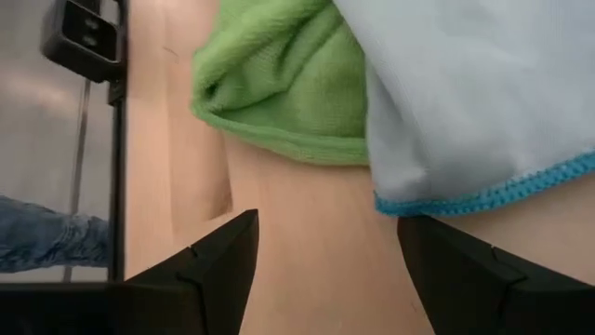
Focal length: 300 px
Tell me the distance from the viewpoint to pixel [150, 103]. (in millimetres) It's about 228 millimetres away.
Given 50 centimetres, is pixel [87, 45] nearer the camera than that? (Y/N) Y
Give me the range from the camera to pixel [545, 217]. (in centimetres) Maybe 10.1 centimetres.
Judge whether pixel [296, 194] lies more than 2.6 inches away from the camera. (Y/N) Y
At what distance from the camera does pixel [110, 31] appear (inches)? I'd say 9.9 inches.
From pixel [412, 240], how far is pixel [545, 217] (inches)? My estimate is 1.9 inches.
